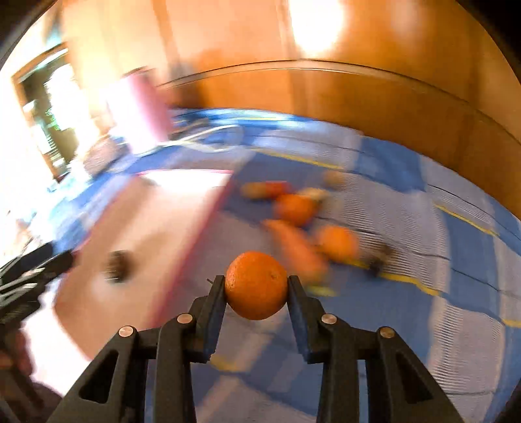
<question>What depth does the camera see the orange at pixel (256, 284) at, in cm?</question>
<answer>9.9</answer>
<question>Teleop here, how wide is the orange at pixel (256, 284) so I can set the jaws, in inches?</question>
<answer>1.3</answer>
